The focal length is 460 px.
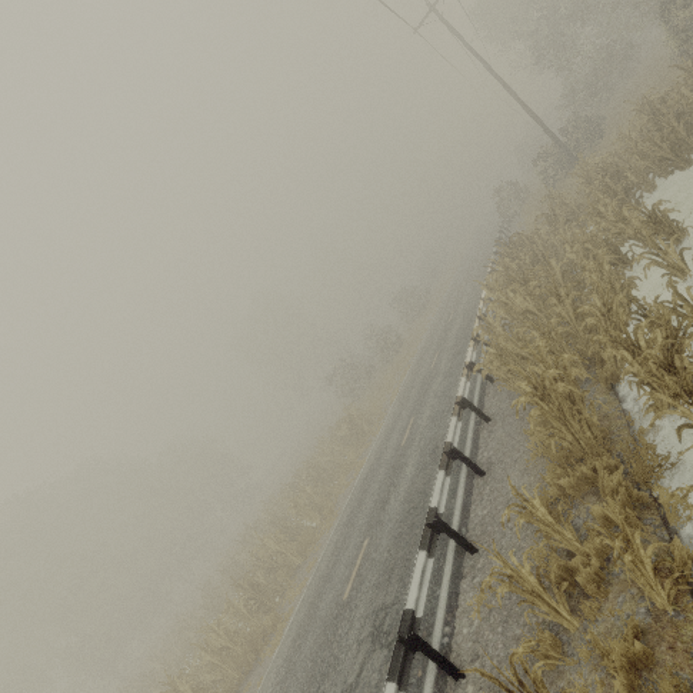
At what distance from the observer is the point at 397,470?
46.0 ft

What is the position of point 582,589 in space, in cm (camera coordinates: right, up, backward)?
(276, -283, -538)

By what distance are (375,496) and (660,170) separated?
12887mm

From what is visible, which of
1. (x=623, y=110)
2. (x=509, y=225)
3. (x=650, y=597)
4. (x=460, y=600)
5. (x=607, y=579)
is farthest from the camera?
(x=509, y=225)

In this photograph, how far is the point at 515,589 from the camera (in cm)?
506

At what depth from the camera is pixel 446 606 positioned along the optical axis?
7.24m

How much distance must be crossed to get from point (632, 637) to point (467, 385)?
843 cm

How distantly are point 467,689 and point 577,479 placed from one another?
9.99 feet

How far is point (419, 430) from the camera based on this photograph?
15092mm

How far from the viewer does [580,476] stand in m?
6.45

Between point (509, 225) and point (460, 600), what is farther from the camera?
point (509, 225)

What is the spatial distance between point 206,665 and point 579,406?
15630mm

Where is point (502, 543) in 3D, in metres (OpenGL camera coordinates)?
(2.50, -3.13, -7.36)

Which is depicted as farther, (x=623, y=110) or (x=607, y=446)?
(x=623, y=110)

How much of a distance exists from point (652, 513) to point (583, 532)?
34.5 inches

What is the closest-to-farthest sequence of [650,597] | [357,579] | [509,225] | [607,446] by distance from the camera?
[650,597] → [607,446] → [357,579] → [509,225]

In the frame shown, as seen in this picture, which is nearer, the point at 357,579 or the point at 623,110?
the point at 357,579
